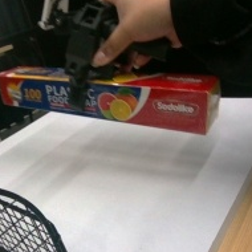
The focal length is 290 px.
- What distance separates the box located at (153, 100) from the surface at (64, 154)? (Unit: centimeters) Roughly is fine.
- 24 centimeters
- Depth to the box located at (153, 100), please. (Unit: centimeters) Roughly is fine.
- 33 centimeters
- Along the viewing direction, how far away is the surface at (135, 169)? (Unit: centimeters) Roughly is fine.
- 42 centimeters
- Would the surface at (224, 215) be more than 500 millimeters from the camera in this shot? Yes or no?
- no
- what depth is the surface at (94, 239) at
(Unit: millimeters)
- 313 millimeters
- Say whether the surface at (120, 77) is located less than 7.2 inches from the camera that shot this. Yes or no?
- no
